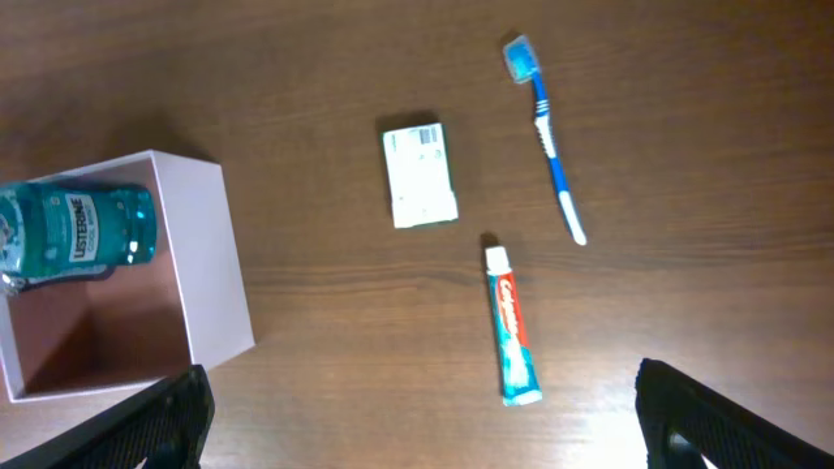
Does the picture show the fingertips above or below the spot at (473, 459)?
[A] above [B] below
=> [A] above
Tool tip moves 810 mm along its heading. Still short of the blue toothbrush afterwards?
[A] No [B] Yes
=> [A] No
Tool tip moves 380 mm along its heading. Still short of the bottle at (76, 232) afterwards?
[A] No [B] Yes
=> [A] No
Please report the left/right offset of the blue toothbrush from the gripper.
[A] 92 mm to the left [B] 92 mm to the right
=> [B] 92 mm to the right
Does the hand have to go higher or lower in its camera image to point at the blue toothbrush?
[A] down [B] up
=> [B] up
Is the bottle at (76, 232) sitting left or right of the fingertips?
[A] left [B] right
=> [A] left
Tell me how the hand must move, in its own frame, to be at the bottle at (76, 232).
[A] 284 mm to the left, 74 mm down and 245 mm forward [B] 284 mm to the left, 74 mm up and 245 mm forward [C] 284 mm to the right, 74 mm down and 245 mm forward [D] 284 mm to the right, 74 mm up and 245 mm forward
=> [A] 284 mm to the left, 74 mm down and 245 mm forward
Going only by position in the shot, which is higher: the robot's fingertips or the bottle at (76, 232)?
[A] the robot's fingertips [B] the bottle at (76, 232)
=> [B] the bottle at (76, 232)
